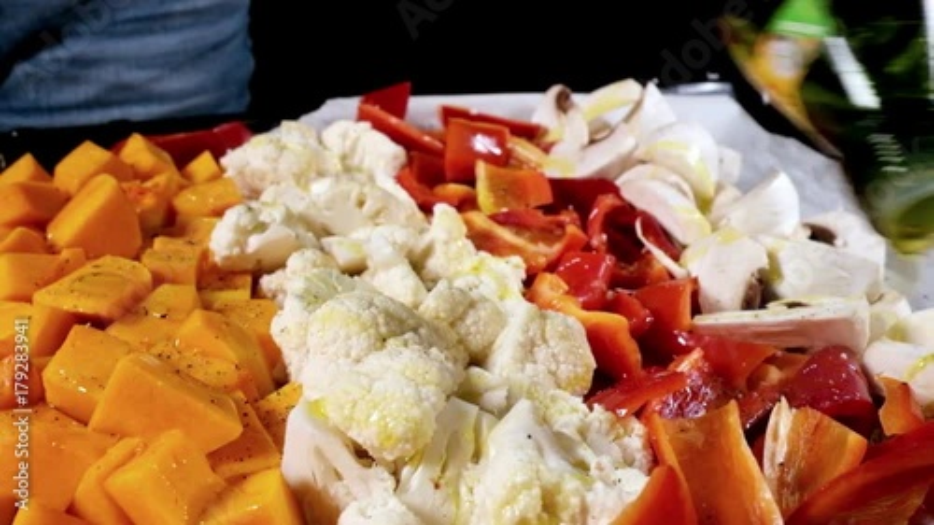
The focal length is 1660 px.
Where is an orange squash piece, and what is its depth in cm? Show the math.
Position in the image: (165, 404)
Edges: (105, 389), (241, 425)
Apparent size = √((241 − 105)² + (425 − 389)²) = 141 px
Physical size ≈ 3.4 cm
Distance = focal length × physical size / apparent size = 1660 × 3.4 / 141 = 40.0 cm
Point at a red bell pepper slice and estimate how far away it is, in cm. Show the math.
Position in the image: (198, 142)
Edges: (113, 150), (251, 135)
Apparent size = √((251 − 113)² + (150 − 135)²) = 139 px
Physical size ≈ 4.8 cm
Distance = focal length × physical size / apparent size = 1660 × 4.8 / 139 = 57.3 cm
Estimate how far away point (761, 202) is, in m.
0.536
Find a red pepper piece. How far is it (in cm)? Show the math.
Position in the image: (596, 327)
Edges: (537, 277), (641, 372)
Apparent size = √((641 − 537)² + (372 − 277)²) = 141 px
Physical size ≈ 4.0 cm
Distance = focal length × physical size / apparent size = 1660 × 4.0 / 141 = 47.1 cm
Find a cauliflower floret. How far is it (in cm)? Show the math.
Position in the image: (380, 370)
Edges: (324, 303), (432, 434)
Apparent size = √((432 − 324)² + (434 − 303)²) = 170 px
Physical size ≈ 4.2 cm
Distance = focal length × physical size / apparent size = 1660 × 4.2 / 170 = 41.0 cm
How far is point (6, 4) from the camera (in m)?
0.575
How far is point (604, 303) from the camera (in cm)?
48.2
